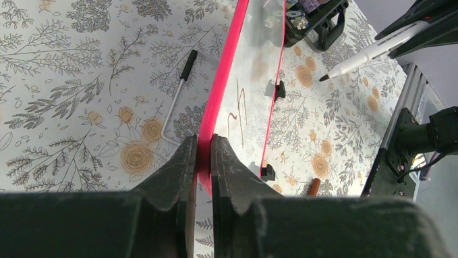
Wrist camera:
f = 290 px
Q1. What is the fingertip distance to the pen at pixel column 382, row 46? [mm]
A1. 140

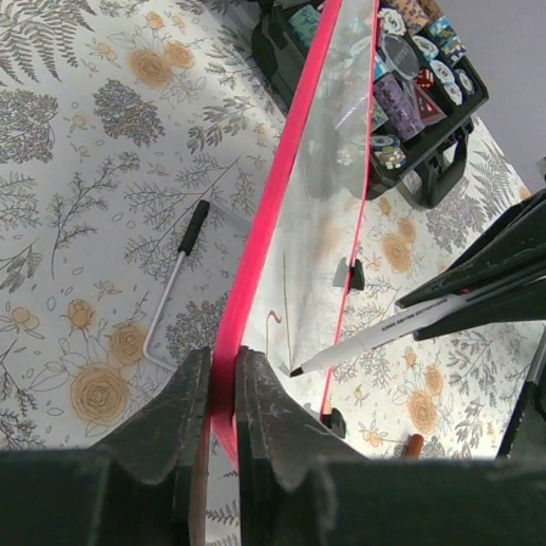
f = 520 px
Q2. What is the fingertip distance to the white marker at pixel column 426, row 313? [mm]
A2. 114

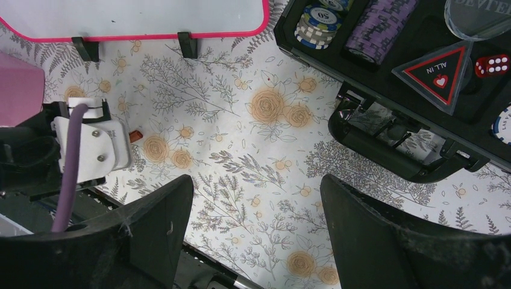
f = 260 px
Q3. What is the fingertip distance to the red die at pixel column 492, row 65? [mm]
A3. 242

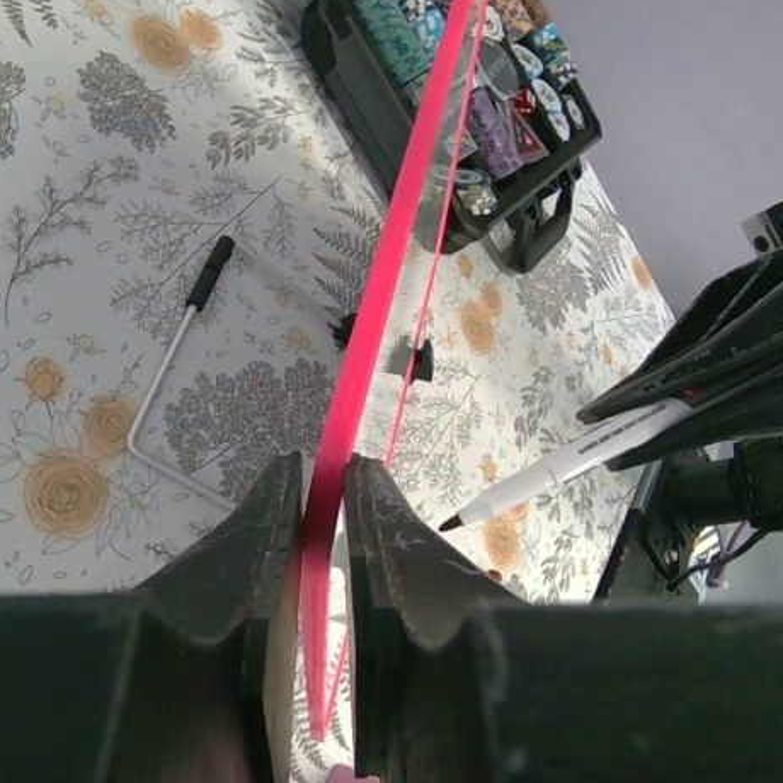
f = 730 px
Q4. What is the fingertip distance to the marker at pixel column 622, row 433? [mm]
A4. 105

